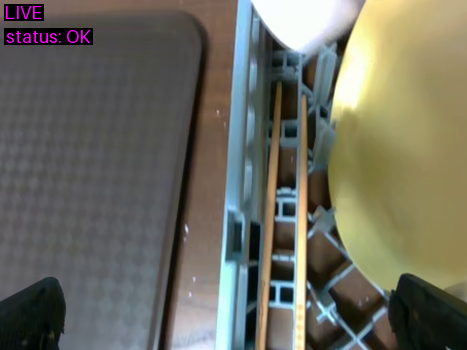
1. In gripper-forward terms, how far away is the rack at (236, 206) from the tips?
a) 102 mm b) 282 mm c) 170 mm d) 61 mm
a
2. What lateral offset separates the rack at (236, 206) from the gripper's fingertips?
8 mm right
